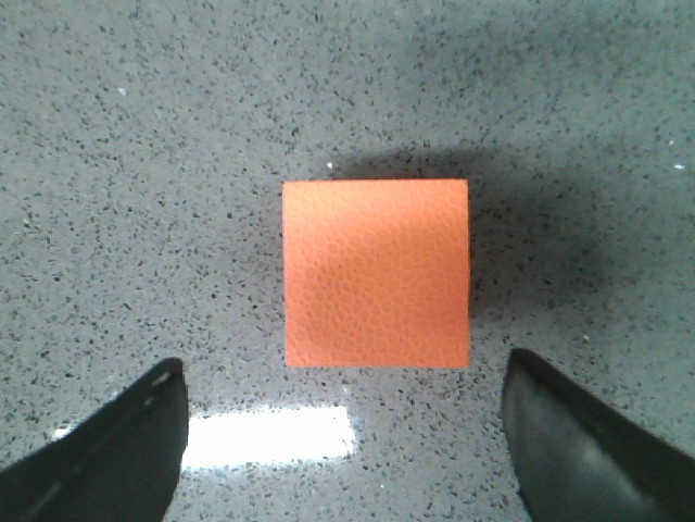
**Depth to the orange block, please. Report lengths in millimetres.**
172

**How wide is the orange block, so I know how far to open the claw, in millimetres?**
59

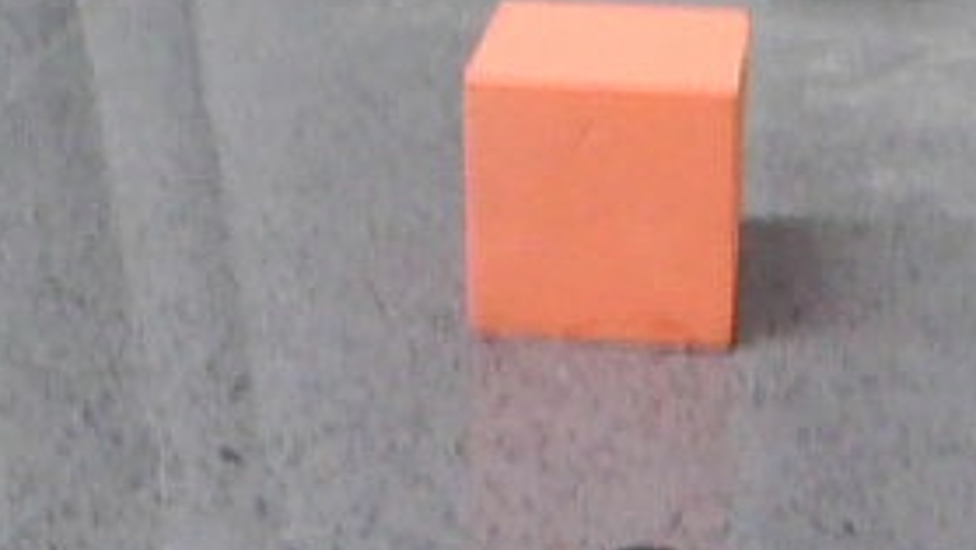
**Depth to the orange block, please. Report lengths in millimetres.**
363

